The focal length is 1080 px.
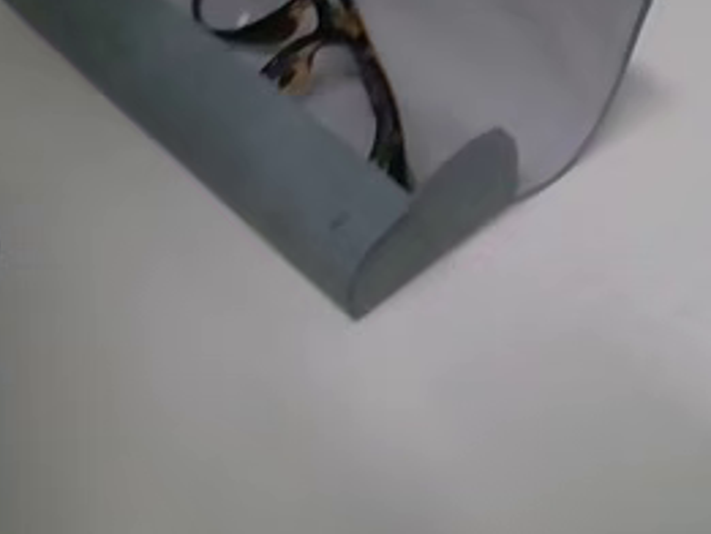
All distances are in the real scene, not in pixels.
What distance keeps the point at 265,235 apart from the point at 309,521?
70 millimetres

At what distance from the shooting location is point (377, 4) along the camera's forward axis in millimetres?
320

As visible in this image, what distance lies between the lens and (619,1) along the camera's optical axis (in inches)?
10.78

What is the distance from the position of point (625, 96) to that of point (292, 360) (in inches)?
5.09

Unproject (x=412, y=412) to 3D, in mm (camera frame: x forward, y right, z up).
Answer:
(231, 12, -30)

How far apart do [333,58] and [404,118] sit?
0.031m

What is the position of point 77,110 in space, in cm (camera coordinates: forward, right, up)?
(28.2, -7.4, 4.2)

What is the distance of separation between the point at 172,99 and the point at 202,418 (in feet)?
0.264

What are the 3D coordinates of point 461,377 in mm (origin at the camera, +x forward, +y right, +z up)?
(237, 23, -23)

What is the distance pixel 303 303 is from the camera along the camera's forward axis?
24.7cm

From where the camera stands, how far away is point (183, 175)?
0.882ft

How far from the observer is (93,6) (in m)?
0.271

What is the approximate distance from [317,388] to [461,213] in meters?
0.054

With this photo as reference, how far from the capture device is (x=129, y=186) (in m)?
0.265

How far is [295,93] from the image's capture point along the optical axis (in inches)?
11.36

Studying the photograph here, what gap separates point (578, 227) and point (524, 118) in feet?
0.127

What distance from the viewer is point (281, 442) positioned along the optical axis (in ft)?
0.736

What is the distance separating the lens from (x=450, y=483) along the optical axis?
0.221 metres
